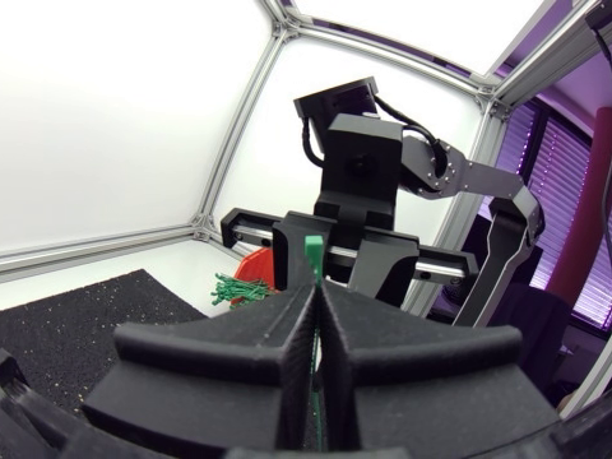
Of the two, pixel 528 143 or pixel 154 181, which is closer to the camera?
pixel 154 181

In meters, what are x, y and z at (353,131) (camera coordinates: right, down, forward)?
(0.025, -0.052, 0.147)

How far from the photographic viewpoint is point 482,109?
2.234 feet

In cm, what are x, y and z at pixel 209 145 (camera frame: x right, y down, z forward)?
(-29.8, -25.2, 82.8)

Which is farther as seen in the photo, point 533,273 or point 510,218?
point 533,273

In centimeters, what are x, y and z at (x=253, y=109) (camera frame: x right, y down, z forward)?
(-17.4, -38.6, 86.6)

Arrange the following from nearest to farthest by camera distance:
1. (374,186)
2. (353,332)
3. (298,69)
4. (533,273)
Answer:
(353,332) < (374,186) < (298,69) < (533,273)

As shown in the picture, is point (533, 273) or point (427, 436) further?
point (533, 273)

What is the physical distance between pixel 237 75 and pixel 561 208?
2.957 m

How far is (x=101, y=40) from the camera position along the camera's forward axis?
0.327m

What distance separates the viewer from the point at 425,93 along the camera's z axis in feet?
2.439

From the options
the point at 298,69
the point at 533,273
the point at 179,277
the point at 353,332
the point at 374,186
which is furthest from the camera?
the point at 533,273

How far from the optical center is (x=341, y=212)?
0.164 meters

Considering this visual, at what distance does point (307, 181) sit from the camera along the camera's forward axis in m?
0.859

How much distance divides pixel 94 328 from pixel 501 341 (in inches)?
19.37

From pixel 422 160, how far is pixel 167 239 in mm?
732

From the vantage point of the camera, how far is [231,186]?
3.020 ft

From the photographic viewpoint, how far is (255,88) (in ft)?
2.736

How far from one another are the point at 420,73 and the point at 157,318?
925mm

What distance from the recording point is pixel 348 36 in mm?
744

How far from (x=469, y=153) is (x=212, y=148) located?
2.556ft

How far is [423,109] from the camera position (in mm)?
751

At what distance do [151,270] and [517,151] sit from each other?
2.825 meters
